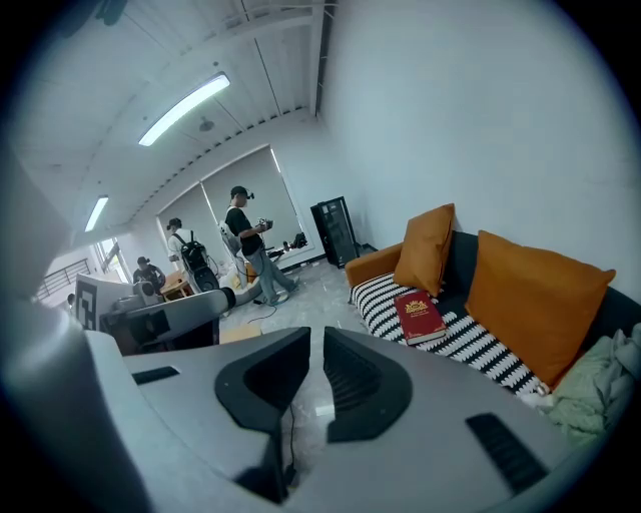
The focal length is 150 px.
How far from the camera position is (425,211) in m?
0.948

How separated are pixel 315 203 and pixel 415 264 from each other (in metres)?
2.249

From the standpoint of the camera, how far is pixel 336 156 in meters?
2.350

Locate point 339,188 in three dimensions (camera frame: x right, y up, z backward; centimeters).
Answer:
(31.6, 115.9, -258.8)

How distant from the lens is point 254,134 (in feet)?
7.296

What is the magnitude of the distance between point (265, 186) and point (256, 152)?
69.8 cm

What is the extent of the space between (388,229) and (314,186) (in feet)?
5.202

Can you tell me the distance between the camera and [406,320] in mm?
587

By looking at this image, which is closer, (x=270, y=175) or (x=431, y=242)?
(x=431, y=242)

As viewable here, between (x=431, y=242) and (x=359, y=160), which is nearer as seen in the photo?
(x=431, y=242)

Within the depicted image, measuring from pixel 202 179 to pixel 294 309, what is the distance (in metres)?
3.092

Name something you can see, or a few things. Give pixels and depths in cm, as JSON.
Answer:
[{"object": "book", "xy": [421, 317], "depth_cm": 56.3}]

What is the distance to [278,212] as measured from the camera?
110.51 inches

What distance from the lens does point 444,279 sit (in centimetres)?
77.7

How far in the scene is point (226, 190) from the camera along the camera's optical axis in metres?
2.623

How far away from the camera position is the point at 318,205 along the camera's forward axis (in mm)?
2039

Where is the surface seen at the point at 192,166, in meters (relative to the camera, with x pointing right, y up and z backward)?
(-2.643, 1.778, -2.294)
